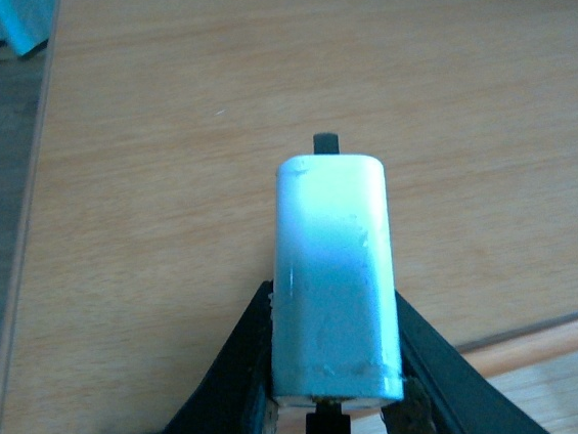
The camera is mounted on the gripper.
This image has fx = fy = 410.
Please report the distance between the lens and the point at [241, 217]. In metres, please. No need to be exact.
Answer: 0.20 m
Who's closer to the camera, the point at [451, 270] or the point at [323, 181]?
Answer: The point at [323, 181]
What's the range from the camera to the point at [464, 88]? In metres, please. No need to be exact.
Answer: 0.28 m
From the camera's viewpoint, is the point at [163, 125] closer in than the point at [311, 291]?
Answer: No
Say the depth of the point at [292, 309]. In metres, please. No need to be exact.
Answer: 0.07 m
